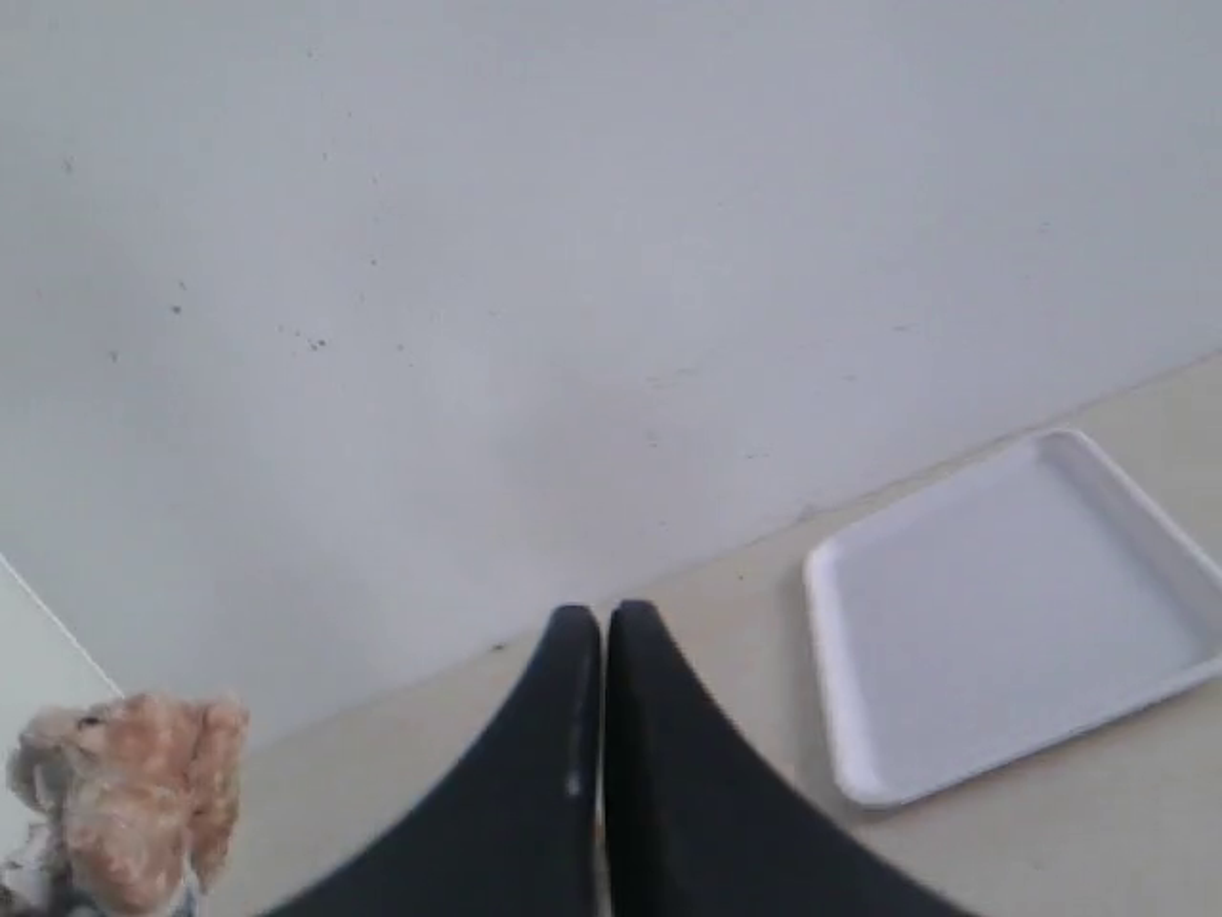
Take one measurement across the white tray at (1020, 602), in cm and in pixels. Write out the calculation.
True size ≈ 19.4 cm
Edge pixels: (821, 683), (1181, 533)
Size in pixels = √((1181 - 821)² + (683 - 533)²) = 390 px
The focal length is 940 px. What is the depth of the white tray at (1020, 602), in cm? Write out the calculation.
Depth = focal length × true size / size in pixels = 940 × 19.4 / 390 = 46.8 cm
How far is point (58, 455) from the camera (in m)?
0.876
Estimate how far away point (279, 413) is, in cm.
79.7
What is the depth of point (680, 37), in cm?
59.4
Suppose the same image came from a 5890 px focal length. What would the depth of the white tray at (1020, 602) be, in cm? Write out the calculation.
Depth = focal length × true size / size in pixels = 5890 × 19.4 / 390 = 293.0 cm
